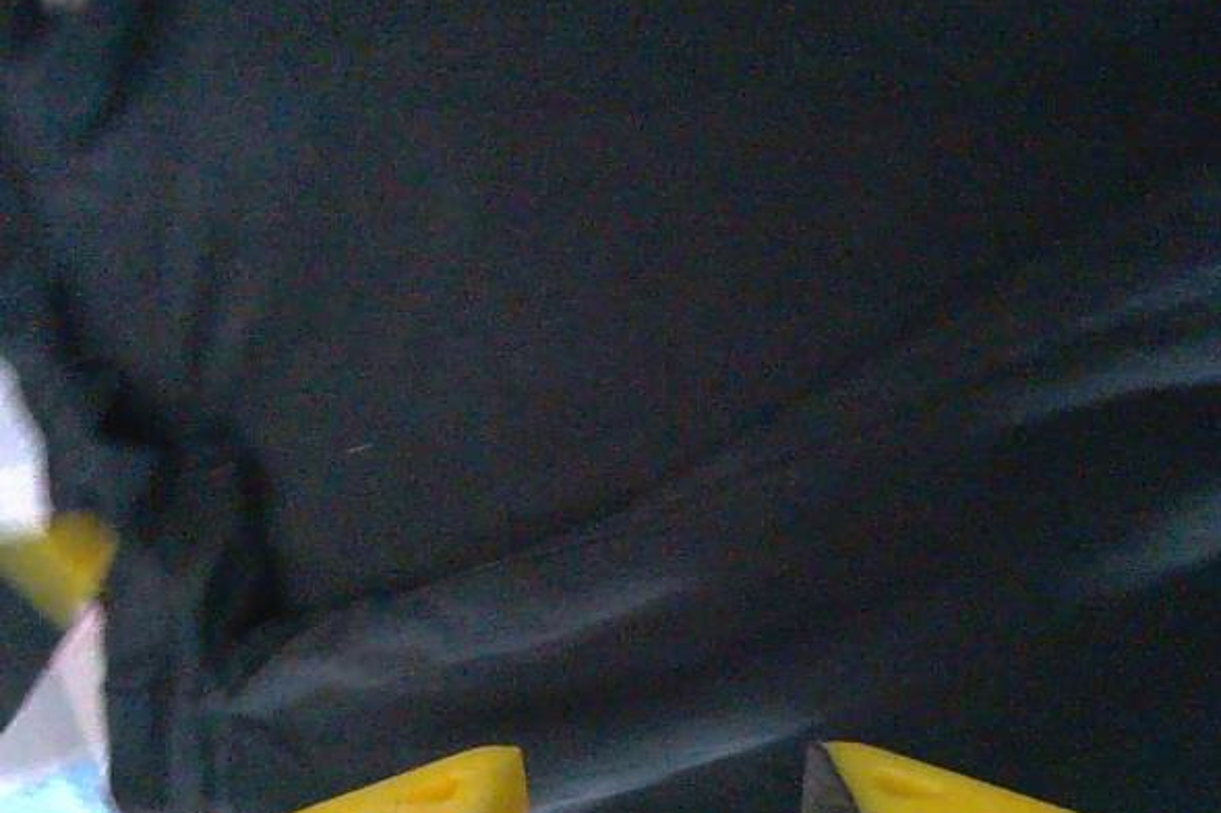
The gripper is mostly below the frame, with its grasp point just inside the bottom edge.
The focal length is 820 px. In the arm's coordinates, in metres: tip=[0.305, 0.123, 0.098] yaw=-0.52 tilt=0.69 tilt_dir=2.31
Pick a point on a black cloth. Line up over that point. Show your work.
Black cloth: at (673, 385)
Where the gripper would land: (925, 576)
Error right in the picture ≈ -0.059 m
Error up in the picture ≈ 0.032 m
Picture right, in the arm's axes = (cos(yaw), sin(yaw)) = (cos(-0.52), sin(-0.52)) = (0.868, -0.497)
Picture up, in the arm's axes = (-sin(yaw), cos(yaw)) = (0.497, 0.868)
Move = error right × picture right + error up × picture up = -0.059 × (0.868, -0.497) + 0.032 × (0.497, 0.868) = (-0.035, 0.057) m
Goal = tip + move = (0.305, 0.123) + (-0.035, 0.057) = (0.270, 0.180) m
Length of the move = √((-0.035)² + 0.057²) = 0.067 m
Lined up before the move (within 0.02 m)? 0.067 ≥ 0.02, so no
